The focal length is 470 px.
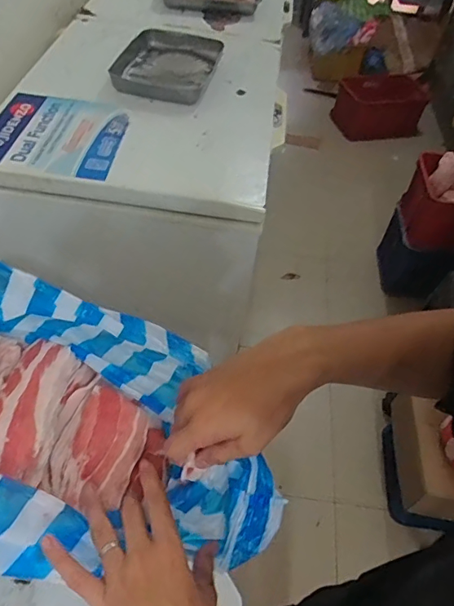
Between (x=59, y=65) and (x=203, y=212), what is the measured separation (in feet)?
1.791

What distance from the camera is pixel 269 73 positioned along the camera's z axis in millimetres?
1313

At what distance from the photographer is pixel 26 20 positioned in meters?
1.382

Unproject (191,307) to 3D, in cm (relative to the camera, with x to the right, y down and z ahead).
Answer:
(-10.8, 1.3, 139.9)

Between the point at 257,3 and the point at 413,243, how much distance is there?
1.040m

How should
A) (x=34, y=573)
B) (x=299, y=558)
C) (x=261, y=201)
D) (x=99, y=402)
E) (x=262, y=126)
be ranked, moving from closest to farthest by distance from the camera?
(x=34, y=573)
(x=99, y=402)
(x=261, y=201)
(x=262, y=126)
(x=299, y=558)

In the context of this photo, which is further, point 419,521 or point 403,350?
point 419,521

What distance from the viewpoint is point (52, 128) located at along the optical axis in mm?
1057

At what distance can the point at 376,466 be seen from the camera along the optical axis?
63.94 inches

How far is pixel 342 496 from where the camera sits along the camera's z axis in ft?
5.279

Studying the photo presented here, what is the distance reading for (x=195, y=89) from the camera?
119.9 centimetres

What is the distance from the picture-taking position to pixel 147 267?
125.8cm

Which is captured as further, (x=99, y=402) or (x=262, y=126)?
(x=262, y=126)

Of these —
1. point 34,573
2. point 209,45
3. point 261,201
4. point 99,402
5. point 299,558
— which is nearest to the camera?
point 34,573

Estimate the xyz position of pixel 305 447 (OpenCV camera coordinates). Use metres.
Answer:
(0.275, 0.508, 1.643)

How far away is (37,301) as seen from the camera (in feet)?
1.569

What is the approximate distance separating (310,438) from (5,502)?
139.1 cm

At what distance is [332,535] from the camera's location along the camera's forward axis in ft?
5.110

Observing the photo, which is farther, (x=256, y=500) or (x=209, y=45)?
(x=209, y=45)

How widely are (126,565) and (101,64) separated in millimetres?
1146

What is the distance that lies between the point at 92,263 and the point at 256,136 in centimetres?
54.2

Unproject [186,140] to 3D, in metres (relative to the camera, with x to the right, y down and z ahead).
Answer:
(-0.092, -0.364, 1.064)

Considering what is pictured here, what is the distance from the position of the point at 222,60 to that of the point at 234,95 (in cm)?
12.8
